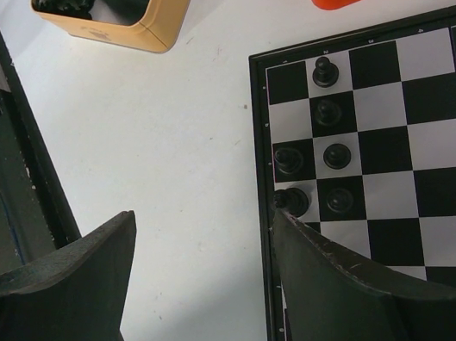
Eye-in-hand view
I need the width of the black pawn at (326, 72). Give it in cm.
2 centimeters
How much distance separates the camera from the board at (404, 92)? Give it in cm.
26 centimeters
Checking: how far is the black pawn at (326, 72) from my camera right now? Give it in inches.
11 inches
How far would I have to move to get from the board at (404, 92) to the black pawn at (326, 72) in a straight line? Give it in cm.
6 centimeters
